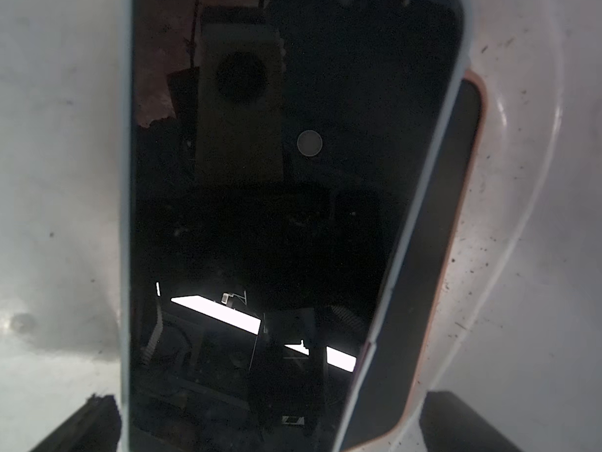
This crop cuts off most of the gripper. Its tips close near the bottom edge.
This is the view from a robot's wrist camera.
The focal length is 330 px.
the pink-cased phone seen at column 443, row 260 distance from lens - 12.5 centimeters
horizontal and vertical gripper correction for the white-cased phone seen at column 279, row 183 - right 0.3 centimeters / up 6.1 centimeters
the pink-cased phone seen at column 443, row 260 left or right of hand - right
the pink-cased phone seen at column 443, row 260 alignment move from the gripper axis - right 6.6 centimeters / up 2.4 centimeters
